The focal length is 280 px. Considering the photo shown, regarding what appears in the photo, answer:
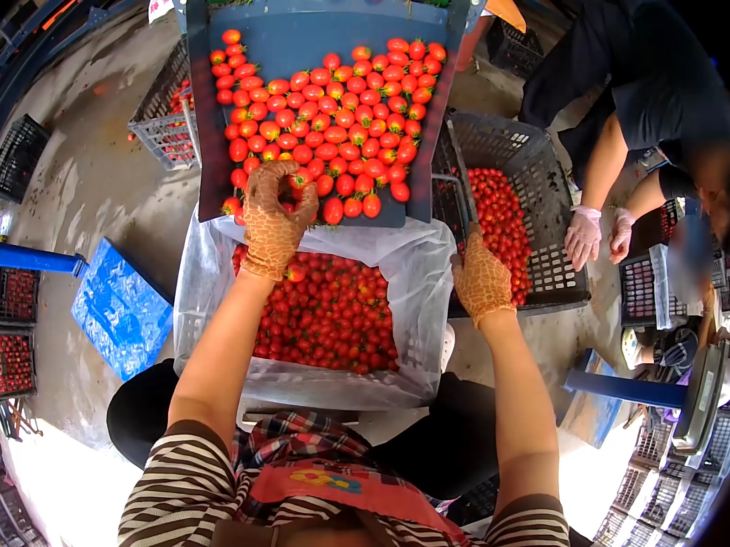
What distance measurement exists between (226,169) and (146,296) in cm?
49.5

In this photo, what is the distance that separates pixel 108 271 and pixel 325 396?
74.0 centimetres

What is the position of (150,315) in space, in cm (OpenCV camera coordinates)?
(-55.4, 10.5, 56.5)

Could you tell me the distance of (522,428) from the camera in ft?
0.78

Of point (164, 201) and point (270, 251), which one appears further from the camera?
point (164, 201)

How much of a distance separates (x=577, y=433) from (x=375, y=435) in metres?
0.78

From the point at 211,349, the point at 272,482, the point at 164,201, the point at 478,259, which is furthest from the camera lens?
the point at 164,201

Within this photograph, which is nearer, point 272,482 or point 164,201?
point 272,482

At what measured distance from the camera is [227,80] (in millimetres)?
303

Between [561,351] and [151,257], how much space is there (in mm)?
1416

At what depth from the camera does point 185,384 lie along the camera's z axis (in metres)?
0.24

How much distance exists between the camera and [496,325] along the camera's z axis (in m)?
0.29

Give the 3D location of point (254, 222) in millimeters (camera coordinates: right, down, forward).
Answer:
(-114, -54, 273)

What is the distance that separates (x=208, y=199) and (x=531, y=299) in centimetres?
85.0

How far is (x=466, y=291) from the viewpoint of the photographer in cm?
32.3

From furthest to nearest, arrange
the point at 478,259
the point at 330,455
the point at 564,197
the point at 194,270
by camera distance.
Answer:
the point at 564,197, the point at 194,270, the point at 330,455, the point at 478,259

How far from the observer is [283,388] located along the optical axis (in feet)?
1.41

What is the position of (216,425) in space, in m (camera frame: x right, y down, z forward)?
(-0.155, 0.162, 0.235)

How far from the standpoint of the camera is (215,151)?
30.5 cm

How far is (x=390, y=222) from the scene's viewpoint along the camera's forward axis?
15.58 inches

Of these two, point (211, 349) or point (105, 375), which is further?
point (105, 375)

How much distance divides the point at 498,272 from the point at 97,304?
3.235 feet

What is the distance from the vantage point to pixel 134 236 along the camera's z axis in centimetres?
67.9
